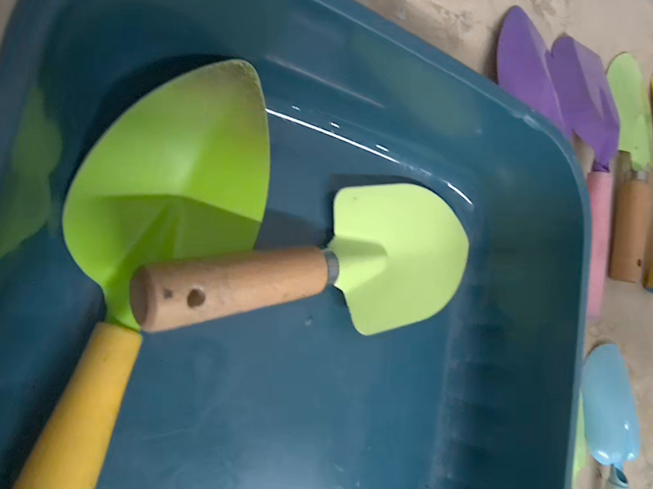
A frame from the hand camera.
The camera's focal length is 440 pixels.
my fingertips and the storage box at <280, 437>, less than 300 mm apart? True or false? True
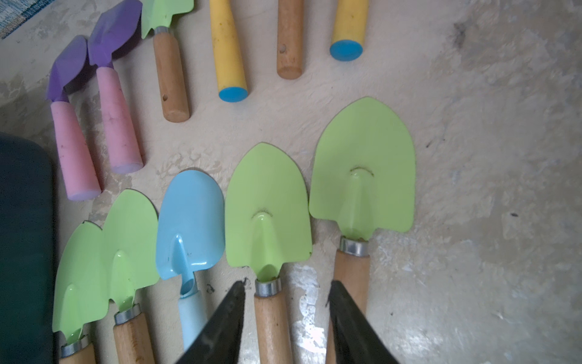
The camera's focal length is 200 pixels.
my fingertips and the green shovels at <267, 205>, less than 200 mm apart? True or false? True
